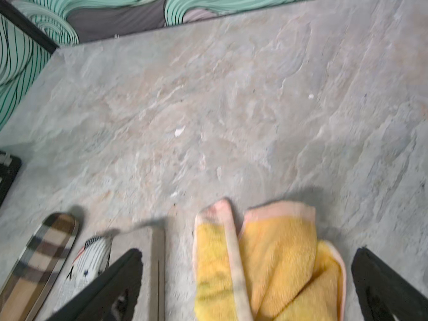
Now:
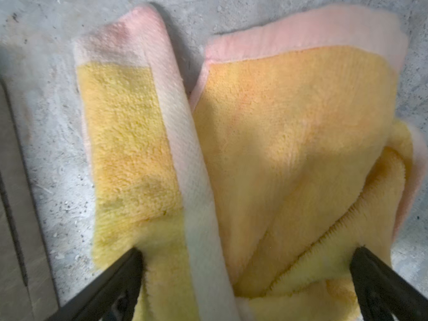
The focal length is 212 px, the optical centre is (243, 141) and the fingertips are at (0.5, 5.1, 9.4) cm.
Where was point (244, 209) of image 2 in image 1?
[257, 286]
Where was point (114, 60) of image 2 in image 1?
[210, 221]
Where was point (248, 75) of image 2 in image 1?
[259, 225]
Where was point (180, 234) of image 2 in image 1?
[231, 297]
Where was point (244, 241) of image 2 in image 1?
[258, 298]
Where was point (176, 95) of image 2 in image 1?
[232, 235]
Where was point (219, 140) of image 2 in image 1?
[248, 253]
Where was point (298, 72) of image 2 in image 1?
[275, 224]
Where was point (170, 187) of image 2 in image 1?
[227, 275]
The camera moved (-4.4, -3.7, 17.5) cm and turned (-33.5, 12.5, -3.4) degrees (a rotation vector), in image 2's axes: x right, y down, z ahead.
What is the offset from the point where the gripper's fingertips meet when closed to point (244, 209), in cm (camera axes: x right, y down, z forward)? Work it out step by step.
In image 1: (257, 286)
Lens distortion: small, but non-square pixels can throw off triangulation
Depth by eye ≈ 9.9 cm
Right of the camera ≈ 0.1 cm
Down from the camera ≈ 3.0 cm
Offset = (right, down, depth) - fingertips = (0.1, 3.0, 9.9) - (0.5, 5.1, 9.4) = (-0.4, -2.1, 0.5) cm
Between the fingers? maybe
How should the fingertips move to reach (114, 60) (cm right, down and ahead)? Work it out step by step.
In image 1: (210, 221)
Lens distortion: small
With the camera's turn undone = (210, 221) rotated by (33.5, -12.5, 3.4) degrees = (160, 90)
Disparity in x = 160 - 114 = 46 px
Pixels from centre = 160 - 243 = -83 px
Depth = (focal length × move right - pixels from centre × move ahead) / disparity = (212 × (-4.4) - (-83) × 17.5) / 46 = (-932.8 - (-1452.5)) / 46 = 519.7 / 46 = 11.3 cm
Right of the camera ≈ -6.9 cm
Down from the camera ≈ -4.0 cm
Offset = (right, down, depth) - fingertips = (-6.9, -4.0, 11.3) - (0.5, 5.1, 9.4) = (-7.4, -9.1, 1.9) cm
Between the fingers? no
